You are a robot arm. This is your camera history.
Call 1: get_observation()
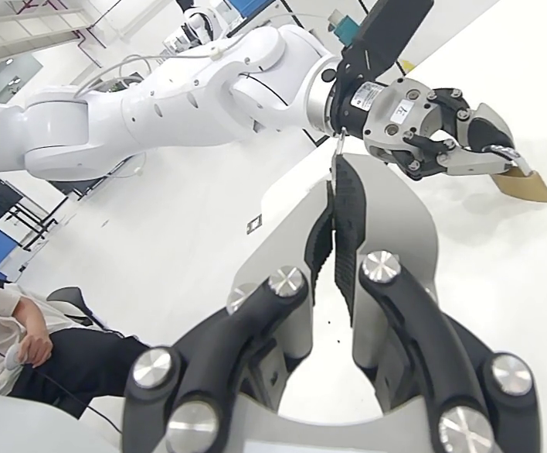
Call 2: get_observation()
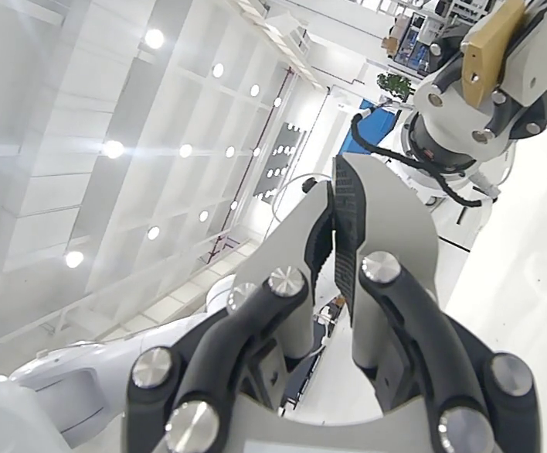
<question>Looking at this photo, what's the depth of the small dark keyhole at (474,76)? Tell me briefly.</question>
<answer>I'd say 0.16 m.</answer>
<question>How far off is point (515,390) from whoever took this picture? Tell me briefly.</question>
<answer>0.07 m or so.</answer>
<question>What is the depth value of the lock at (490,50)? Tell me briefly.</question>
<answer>0.15 m or so.</answer>
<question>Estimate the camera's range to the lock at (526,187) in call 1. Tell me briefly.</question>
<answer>0.27 m, roughly.</answer>
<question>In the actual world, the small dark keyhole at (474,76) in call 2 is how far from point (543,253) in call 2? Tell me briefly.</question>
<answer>Straight line: 0.31 m.</answer>
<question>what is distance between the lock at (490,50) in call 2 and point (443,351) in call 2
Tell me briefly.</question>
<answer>Somewhere around 0.14 m.</answer>
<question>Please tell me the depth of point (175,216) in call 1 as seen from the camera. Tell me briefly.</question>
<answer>The depth is 3.62 m.</answer>
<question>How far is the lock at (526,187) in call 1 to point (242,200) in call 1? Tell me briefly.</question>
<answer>Around 2.57 m, point to point.</answer>
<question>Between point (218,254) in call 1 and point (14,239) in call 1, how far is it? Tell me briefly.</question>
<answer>roughly 4.22 m</answer>
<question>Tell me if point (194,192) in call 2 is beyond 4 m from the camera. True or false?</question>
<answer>True.</answer>
